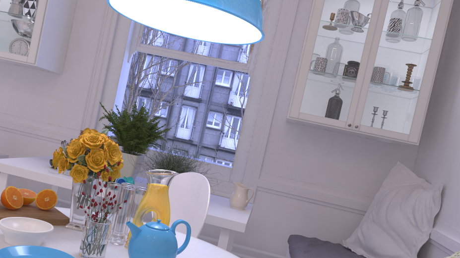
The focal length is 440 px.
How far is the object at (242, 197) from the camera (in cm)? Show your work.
Edges: (243, 184), (236, 209)
Real span ≈ 15.5 cm
Span in pixels = sqrt((243 - 236)^2 + (209 - 184)^2) = 26 px
Depth = focal length * real span / span in pixels = 440 * 15.5 / 26 = 262.3 cm
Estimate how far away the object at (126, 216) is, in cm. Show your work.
Edges: (133, 185), (119, 245)
Real span ≈ 20.6 cm
Span in pixels = sqrt((133 - 119)^2 + (245 - 185)^2) = 62 px
Depth = focal length * real span / span in pixels = 440 * 20.6 / 62 = 146.2 cm
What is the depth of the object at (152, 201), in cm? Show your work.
Edges: (149, 170), (139, 227)
Real span ≈ 18.6 cm
Span in pixels = sqrt((149 - 139)^2 + (227 - 170)^2) = 58 px
Depth = focal length * real span / span in pixels = 440 * 18.6 / 58 = 141.1 cm
